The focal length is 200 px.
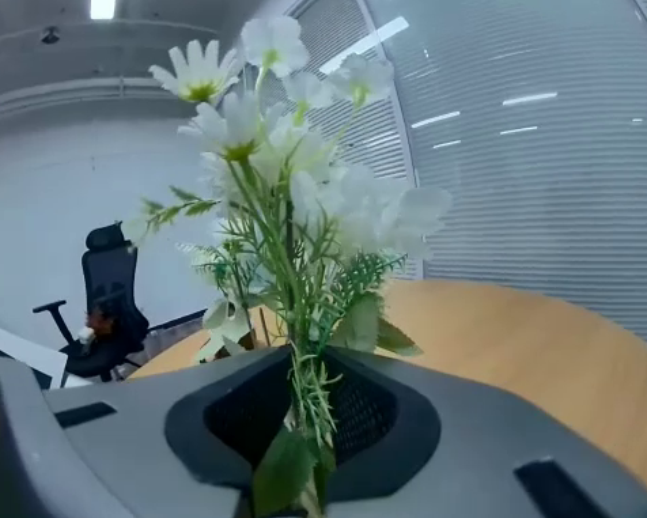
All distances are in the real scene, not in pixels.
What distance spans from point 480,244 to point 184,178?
2.775m

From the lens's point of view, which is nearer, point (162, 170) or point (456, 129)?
point (456, 129)

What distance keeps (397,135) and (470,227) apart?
17.55 inches

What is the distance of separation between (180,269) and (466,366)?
8.939 ft

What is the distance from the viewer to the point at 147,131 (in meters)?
1.693

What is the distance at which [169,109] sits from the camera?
70.75 inches

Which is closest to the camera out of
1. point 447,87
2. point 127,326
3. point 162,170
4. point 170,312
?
point 447,87

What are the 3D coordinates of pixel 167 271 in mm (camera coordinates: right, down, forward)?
(-1861, 168, 2078)

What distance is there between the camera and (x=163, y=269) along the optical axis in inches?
80.54

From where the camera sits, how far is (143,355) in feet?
5.194

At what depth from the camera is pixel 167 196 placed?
1.951 m

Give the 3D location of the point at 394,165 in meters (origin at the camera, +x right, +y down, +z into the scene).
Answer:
(0.292, -0.374, 0.761)

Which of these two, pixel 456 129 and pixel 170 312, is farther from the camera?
pixel 170 312

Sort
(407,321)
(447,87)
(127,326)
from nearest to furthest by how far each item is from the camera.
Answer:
(407,321) < (447,87) < (127,326)

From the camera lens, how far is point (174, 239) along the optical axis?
2.092 metres

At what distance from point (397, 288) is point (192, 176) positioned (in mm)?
2569

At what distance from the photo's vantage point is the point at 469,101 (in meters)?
0.505

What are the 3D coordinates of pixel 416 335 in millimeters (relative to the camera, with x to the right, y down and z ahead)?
(189, 155, 390)

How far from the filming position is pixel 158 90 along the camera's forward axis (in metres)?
1.413

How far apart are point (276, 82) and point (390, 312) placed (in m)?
1.471

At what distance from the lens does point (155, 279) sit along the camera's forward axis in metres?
1.994

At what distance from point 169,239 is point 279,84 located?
2.068 metres
